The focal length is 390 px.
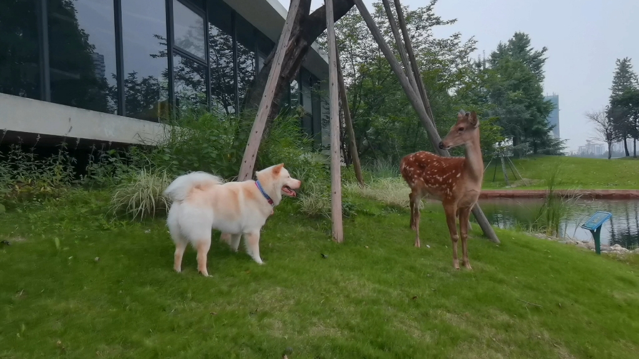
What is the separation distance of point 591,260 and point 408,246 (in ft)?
9.70

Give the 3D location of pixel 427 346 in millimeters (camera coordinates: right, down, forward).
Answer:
(725, 1129, 2617)

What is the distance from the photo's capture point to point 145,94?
24.6 ft

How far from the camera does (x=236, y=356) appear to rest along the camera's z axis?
2.29m

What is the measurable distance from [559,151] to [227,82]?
29.9m

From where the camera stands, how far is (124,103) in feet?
22.7

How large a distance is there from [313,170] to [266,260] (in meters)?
2.85

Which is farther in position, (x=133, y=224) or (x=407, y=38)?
(x=407, y=38)

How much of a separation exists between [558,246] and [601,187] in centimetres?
1348

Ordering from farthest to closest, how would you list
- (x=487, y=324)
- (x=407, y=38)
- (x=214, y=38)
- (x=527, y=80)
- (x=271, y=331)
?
1. (x=527, y=80)
2. (x=214, y=38)
3. (x=407, y=38)
4. (x=487, y=324)
5. (x=271, y=331)

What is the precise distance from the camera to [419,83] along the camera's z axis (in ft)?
19.9

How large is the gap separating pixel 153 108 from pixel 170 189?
5202mm

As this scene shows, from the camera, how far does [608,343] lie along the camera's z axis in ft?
10.3

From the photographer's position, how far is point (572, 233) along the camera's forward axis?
9.24m

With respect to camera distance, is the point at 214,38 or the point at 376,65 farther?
the point at 376,65

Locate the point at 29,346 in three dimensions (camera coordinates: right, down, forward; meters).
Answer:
(-1.70, 0.98, 2.27)

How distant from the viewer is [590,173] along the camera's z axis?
21.9 metres

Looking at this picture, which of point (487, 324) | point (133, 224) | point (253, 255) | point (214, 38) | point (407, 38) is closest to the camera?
point (487, 324)

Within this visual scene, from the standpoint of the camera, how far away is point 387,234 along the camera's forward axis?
209 inches

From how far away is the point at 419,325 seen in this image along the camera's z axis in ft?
9.52

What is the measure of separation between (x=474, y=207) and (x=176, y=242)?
145 inches

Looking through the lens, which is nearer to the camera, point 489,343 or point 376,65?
point 489,343

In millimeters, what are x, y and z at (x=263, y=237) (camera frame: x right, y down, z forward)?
(-664, 694, 4621)
